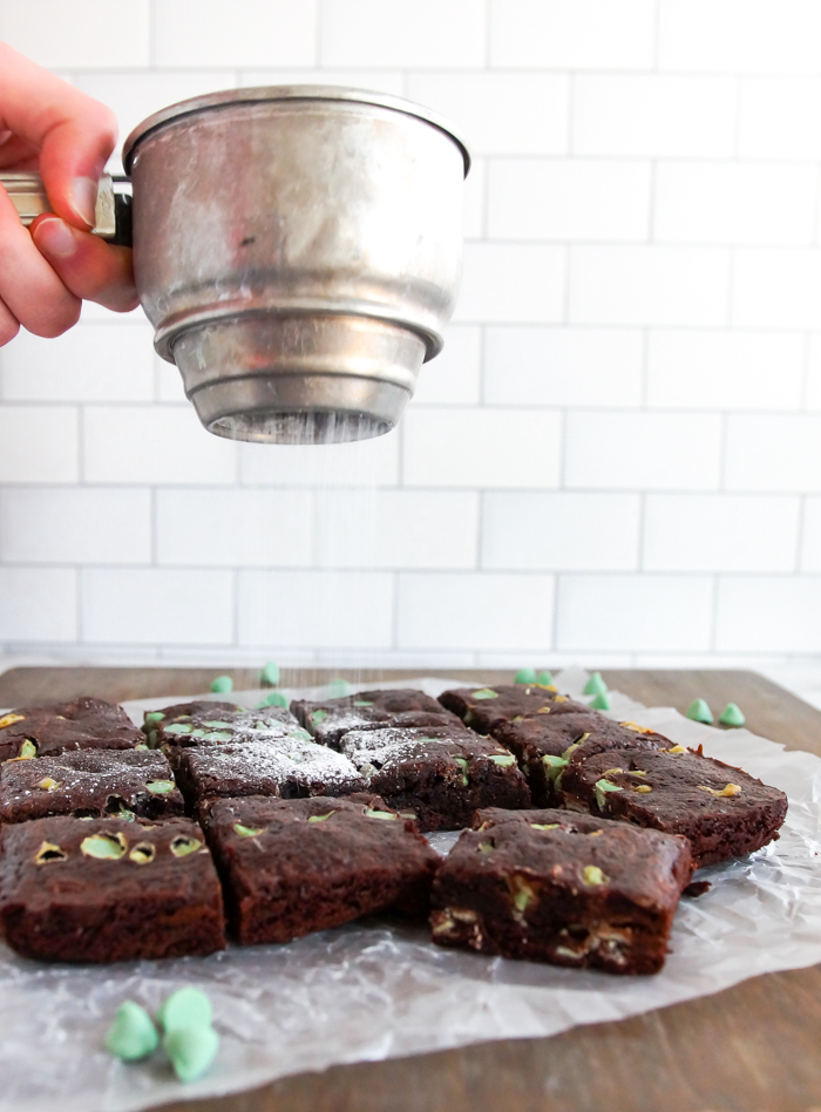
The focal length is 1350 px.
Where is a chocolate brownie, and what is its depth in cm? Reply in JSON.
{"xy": [562, 890], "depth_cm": 32.7}
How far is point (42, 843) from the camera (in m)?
0.340
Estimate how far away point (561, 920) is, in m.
0.327
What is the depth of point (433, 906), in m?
0.337
